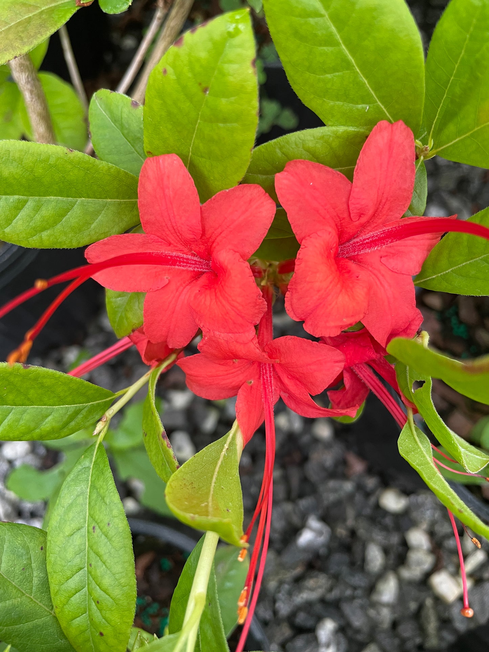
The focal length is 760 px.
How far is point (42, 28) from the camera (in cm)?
17.6
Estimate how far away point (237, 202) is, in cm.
15.9
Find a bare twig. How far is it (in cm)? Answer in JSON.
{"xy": [33, 98], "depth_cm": 23.7}
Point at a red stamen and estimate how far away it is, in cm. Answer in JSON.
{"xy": [466, 607], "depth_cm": 17.5}
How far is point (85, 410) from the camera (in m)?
0.197
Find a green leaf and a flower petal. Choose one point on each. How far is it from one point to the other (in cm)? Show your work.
Green leaf: pixel (206, 102), depth ≈ 15.5 cm
Flower petal: pixel (382, 176), depth ≈ 16.0 cm
Offset in the image plane ≈ 3.9 cm
Depth offset = 16.0 − 15.5 = 0.5 cm
Total distance = √(offset in the image plane² + depth offset²) = √(3.9² + 0.5²) = 3.9 cm
